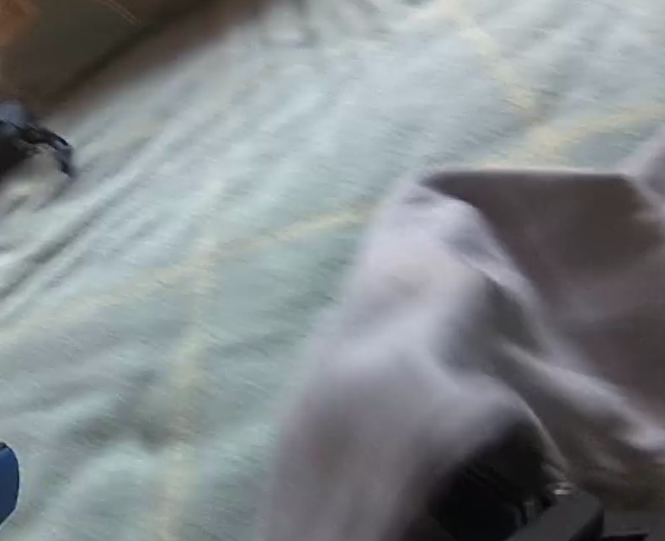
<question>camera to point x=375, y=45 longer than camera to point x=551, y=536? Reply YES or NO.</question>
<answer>YES</answer>
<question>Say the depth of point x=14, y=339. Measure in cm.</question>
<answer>About 29.2 cm.</answer>
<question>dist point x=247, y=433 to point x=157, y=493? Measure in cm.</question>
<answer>Best guess: 3.9 cm.</answer>
